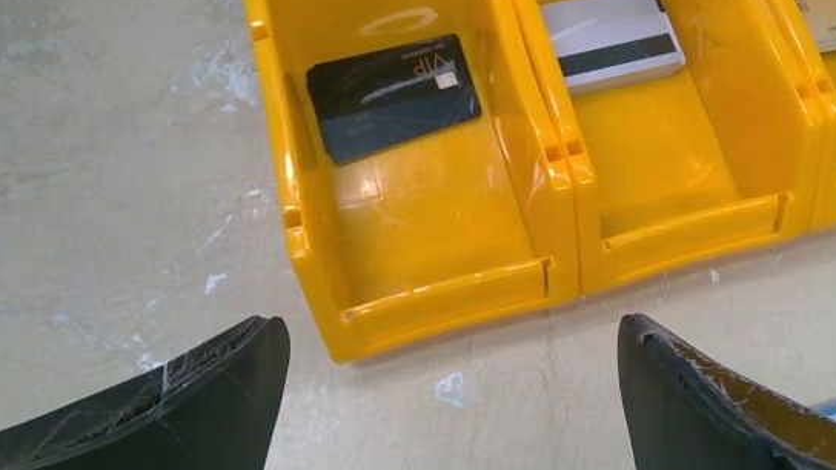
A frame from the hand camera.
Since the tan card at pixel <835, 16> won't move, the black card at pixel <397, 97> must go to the right in the image to meet it.
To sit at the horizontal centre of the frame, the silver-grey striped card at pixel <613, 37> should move left.
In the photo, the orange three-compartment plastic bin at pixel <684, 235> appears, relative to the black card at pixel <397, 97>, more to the right.
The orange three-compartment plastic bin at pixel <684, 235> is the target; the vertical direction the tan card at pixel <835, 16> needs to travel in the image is down.
